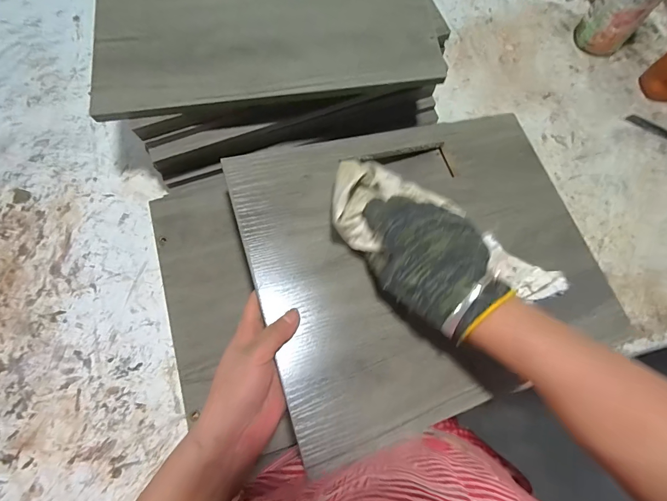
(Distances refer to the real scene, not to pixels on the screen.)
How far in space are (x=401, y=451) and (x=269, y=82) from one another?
1.225 feet

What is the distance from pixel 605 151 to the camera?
504 millimetres

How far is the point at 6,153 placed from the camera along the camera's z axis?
1.581 ft

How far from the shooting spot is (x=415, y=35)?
403mm

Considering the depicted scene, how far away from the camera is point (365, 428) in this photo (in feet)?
0.977

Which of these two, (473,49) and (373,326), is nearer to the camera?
(373,326)

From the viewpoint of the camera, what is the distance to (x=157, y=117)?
1.206 feet

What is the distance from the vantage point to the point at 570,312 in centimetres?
38.0

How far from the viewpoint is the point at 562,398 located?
243 mm

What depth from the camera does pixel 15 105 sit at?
0.504 metres

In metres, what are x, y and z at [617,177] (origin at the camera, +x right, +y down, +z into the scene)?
(0.393, -0.101, 0.489)

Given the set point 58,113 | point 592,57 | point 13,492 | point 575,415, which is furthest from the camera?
point 592,57

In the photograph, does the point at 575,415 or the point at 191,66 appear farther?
the point at 191,66

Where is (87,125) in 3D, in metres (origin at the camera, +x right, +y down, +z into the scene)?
(-0.344, -0.175, 0.497)

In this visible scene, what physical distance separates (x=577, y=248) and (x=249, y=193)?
37.5cm

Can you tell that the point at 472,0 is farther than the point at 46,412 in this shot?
Yes

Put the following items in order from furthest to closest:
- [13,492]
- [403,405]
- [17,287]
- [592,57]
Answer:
[592,57], [17,287], [13,492], [403,405]

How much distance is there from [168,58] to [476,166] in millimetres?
366

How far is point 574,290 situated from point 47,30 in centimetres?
80.7

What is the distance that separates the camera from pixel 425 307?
288 mm

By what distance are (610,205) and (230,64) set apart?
0.512m

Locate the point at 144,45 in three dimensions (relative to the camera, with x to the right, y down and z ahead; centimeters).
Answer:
(-20.6, -22.3, 38.7)

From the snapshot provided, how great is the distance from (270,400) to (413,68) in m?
0.367
